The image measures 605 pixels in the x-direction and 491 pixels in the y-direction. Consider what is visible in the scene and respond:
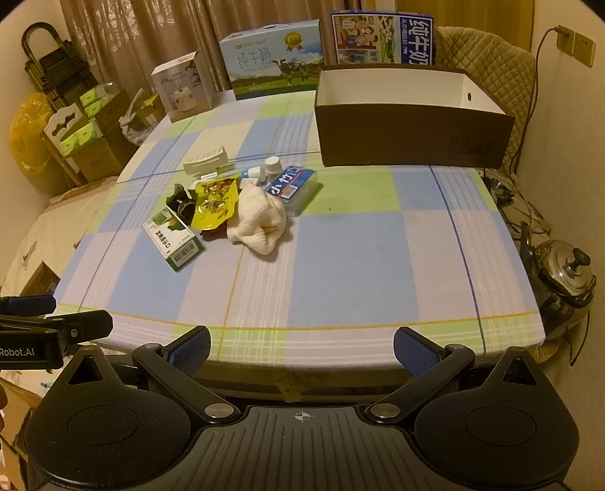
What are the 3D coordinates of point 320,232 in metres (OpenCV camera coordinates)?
(0.026, -0.040, 0.386)

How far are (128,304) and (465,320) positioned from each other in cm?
45.1

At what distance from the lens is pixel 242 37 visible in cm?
56.4

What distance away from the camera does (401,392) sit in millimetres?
64

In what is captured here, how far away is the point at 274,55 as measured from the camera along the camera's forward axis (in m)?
0.612

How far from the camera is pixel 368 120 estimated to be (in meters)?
0.388

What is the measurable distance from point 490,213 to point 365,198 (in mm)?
201

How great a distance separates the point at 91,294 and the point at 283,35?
2.416 ft

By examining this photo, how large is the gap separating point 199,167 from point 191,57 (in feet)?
1.353

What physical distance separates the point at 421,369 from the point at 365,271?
23.9cm

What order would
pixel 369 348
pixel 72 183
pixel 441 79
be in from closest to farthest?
pixel 369 348
pixel 441 79
pixel 72 183

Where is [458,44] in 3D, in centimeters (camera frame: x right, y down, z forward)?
(46.9, -65.1, 55.6)

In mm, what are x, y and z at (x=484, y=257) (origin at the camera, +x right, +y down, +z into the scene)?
(241, -7, 318)

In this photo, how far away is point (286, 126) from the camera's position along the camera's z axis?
58.7cm

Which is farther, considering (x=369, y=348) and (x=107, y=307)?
(x=107, y=307)

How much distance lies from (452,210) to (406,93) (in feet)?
1.166

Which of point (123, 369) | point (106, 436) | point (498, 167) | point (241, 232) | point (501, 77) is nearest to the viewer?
point (106, 436)

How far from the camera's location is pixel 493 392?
0.055 metres

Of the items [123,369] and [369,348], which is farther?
[369,348]

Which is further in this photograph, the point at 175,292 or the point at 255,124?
the point at 255,124

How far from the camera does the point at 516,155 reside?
0.777 m

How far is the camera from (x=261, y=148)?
543mm

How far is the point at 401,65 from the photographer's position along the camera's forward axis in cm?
48.5
